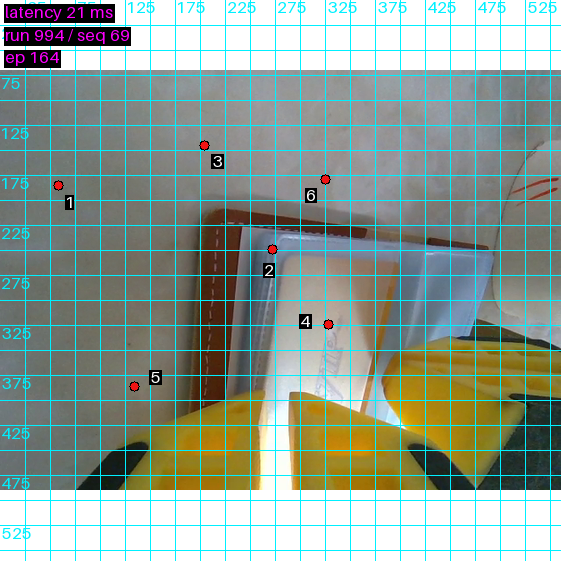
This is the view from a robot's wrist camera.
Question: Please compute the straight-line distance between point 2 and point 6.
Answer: 35 millimeters

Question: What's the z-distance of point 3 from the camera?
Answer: 80 millimeters

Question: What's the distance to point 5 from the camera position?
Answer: 83 millimeters

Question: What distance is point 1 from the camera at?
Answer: 64 millimeters

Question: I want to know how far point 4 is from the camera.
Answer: 104 millimeters

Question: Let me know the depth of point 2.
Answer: 85 millimeters

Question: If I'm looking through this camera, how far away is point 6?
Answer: 106 millimeters

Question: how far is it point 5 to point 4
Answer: 56 millimeters

